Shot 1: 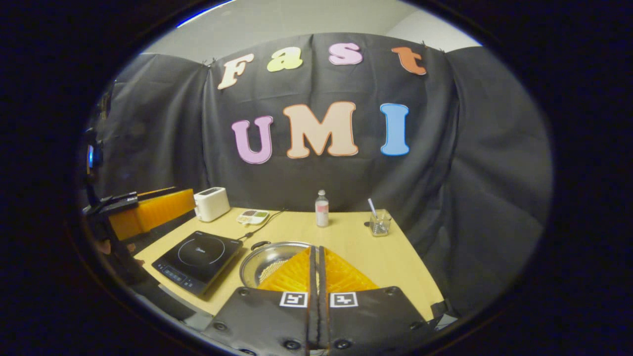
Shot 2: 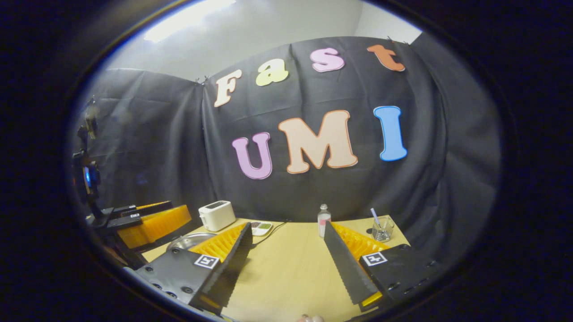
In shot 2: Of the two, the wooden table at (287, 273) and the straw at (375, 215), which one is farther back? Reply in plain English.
From the camera's viewpoint, the farther of the wooden table at (287, 273) and the straw at (375, 215) is the straw.
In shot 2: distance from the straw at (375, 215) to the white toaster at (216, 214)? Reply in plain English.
The distance of the straw at (375, 215) from the white toaster at (216, 214) is about 77.7 centimetres.
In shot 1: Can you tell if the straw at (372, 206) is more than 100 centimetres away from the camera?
no
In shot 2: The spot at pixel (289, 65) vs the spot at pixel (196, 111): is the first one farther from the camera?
no
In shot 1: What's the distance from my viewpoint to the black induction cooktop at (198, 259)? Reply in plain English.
The camera sees the black induction cooktop at (198, 259) at a depth of 33.4 centimetres.
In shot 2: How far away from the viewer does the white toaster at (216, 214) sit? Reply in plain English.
The camera depth at the white toaster at (216, 214) is 66.9 centimetres.
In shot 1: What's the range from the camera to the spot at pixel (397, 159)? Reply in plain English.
The z-distance from the camera to the spot at pixel (397, 159) is 74.3 centimetres.
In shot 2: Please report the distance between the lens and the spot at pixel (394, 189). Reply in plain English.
The photo places the spot at pixel (394, 189) at a depth of 58.0 centimetres.
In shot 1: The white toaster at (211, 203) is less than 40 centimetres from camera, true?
no
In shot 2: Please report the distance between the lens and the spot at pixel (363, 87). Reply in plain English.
From the lens, the spot at pixel (363, 87) is about 55.3 centimetres away.
